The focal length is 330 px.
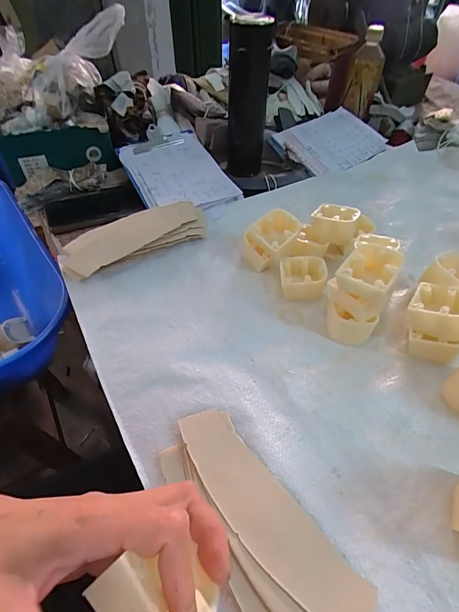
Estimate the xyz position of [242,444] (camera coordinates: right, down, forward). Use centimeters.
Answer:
(1.1, 11.9, 28.6)

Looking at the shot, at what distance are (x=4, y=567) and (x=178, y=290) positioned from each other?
1.027ft

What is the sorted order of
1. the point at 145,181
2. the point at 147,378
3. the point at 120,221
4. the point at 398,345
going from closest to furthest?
the point at 147,378, the point at 398,345, the point at 120,221, the point at 145,181

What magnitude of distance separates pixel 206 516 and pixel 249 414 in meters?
0.135

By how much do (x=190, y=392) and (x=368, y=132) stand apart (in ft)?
2.223

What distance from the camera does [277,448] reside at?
11.50 inches

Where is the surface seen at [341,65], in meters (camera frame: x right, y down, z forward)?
(0.245, -0.523, 0.720)

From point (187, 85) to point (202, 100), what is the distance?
0.100m

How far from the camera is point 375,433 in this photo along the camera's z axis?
0.305 metres

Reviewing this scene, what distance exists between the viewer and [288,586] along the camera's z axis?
0.733ft

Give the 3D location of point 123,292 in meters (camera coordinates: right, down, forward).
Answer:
(-0.134, -0.017, 0.420)

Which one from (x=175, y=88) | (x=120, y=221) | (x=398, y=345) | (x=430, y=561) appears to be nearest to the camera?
(x=430, y=561)

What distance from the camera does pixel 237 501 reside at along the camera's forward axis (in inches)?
10.03

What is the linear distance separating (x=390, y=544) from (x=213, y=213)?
44.4 centimetres

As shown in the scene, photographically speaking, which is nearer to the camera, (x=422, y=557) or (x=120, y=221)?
(x=422, y=557)

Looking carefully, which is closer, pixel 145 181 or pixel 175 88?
pixel 145 181

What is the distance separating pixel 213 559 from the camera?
0.565 feet

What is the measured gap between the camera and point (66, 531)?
145 millimetres

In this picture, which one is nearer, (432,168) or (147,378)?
(147,378)

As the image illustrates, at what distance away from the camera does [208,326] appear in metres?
0.381

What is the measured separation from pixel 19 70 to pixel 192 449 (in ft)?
2.158

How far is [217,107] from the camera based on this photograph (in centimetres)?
70.5

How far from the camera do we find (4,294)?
0.733m
